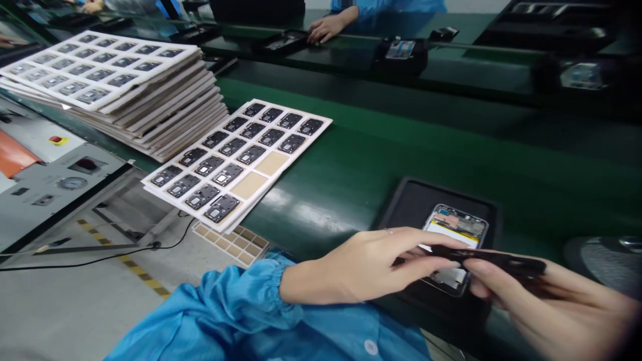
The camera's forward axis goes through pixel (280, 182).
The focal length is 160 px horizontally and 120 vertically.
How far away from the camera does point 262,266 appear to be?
0.238 meters

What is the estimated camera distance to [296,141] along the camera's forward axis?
37.7cm

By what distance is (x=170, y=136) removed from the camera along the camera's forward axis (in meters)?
0.377

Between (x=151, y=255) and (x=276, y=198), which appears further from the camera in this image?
(x=151, y=255)

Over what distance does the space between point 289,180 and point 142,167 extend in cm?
38.7

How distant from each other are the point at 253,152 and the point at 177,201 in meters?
0.214

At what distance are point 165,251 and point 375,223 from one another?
4.130 feet

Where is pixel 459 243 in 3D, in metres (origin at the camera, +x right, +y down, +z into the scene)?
(0.170, 0.077, 0.154)

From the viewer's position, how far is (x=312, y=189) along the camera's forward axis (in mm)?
331

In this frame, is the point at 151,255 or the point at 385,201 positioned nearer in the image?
the point at 385,201

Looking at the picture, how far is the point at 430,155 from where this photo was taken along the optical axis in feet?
1.142

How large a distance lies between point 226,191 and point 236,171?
0.063 meters

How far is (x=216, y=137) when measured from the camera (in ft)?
1.361

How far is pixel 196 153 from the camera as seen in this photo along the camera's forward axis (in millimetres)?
396

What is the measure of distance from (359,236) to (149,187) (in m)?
0.428

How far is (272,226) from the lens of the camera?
0.309m

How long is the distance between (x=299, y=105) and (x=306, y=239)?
0.490 metres

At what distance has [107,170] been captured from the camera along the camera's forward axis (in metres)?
0.549

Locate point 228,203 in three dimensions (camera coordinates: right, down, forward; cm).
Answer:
(-10.5, 5.4, 32.1)

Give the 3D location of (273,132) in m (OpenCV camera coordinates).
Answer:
(-0.020, -0.164, 0.402)
